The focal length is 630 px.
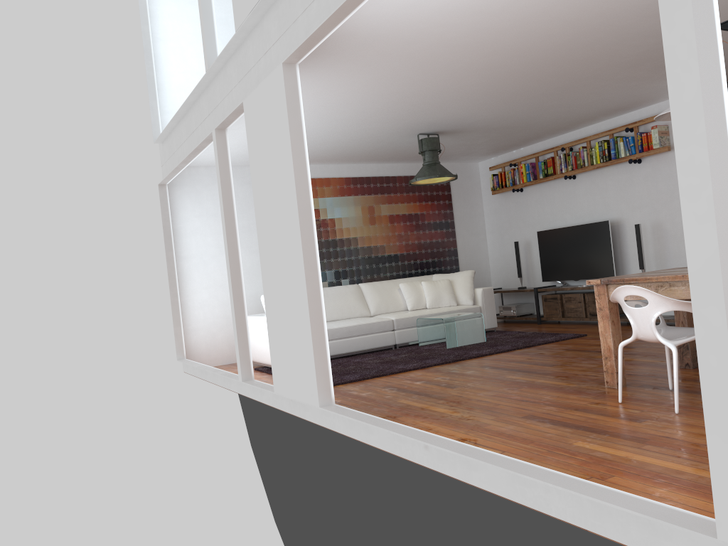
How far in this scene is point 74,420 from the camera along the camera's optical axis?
7666 mm

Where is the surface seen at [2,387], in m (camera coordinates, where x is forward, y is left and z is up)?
(7.20, 4.13, -1.30)

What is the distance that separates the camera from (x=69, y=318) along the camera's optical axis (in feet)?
26.7

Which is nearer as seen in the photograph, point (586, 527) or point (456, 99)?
point (586, 527)

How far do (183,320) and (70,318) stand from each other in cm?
166

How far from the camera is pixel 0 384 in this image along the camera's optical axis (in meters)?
7.20

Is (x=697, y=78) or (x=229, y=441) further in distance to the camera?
(x=229, y=441)

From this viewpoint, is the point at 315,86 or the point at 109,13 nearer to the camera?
the point at 315,86

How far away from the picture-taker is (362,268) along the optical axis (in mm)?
8898

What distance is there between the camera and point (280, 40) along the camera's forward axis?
4048 millimetres

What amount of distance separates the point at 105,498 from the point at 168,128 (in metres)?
4.33

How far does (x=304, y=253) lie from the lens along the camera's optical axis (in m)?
3.81

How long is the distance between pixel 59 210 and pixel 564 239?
21.8 feet

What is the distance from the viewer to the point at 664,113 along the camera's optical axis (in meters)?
3.99

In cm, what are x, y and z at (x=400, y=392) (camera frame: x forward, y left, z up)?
(485, -28, -92)

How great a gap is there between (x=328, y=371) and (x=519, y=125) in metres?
4.84

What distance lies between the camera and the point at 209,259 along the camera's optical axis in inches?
311

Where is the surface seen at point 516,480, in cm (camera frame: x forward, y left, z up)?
(241, -58, -80)

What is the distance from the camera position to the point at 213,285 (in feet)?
25.9

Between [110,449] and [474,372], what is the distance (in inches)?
192

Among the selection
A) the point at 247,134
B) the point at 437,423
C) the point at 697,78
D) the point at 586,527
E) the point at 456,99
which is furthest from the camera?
the point at 456,99

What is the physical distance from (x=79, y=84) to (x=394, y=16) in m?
5.88

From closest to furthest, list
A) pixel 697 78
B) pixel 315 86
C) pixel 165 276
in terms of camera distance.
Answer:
1. pixel 697 78
2. pixel 315 86
3. pixel 165 276
